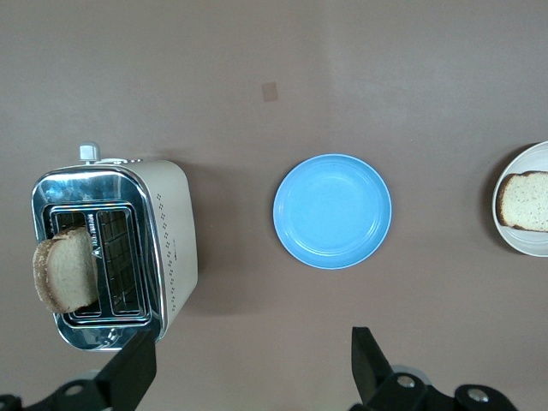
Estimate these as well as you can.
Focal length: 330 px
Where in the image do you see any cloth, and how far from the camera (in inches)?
Not visible

How far away from the viewer does the slice at pixel (x=524, y=200) sit (inches)? Leave out the unit.
22

